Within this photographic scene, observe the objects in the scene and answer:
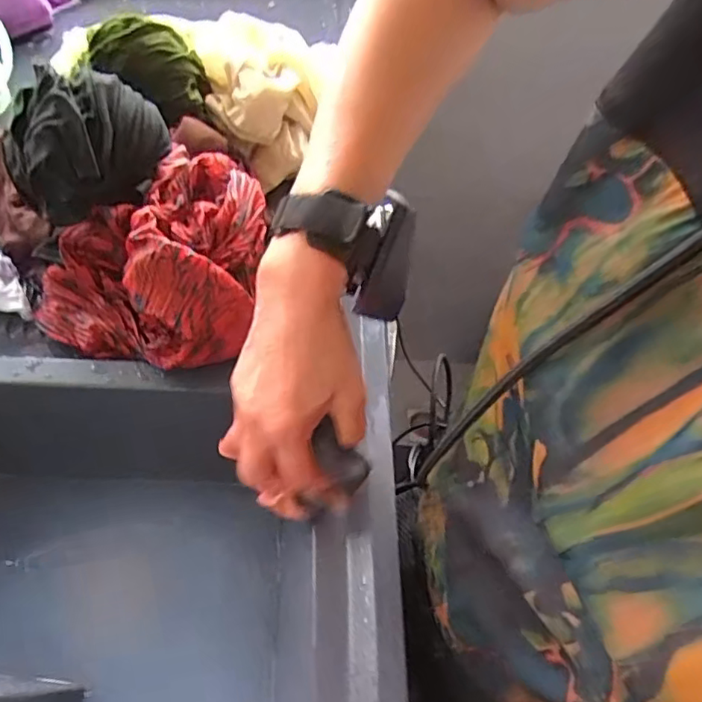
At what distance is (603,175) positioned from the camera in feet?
0.764

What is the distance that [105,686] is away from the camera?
0.494 meters

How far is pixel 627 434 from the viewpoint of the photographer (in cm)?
22.5

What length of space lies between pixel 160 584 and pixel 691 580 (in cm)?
48.9

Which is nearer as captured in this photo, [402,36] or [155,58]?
[402,36]

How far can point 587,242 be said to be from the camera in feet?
0.771

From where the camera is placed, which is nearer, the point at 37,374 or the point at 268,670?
the point at 37,374

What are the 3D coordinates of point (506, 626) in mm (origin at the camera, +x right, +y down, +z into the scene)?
(79, 145, 304)

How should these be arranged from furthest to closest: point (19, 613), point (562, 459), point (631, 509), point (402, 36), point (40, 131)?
point (19, 613), point (40, 131), point (402, 36), point (562, 459), point (631, 509)

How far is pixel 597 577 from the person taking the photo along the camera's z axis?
215 mm

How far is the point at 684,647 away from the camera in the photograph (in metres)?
0.188

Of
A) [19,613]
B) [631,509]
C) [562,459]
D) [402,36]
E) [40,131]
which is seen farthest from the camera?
[19,613]

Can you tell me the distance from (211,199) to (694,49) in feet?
1.154

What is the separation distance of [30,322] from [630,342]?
1.602 ft

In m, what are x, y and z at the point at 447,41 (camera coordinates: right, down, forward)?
(0.050, -0.177, 0.384)

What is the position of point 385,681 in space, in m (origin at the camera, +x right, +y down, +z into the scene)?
(0.021, 0.207, 0.344)

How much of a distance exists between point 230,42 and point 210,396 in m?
0.381

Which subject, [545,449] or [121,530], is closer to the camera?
[545,449]

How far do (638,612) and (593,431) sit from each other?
0.063m

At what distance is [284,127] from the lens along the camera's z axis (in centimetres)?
60.2

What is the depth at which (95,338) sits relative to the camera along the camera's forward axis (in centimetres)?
48.4

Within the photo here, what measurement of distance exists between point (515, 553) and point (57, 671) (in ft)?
1.515

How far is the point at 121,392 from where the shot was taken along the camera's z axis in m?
0.474
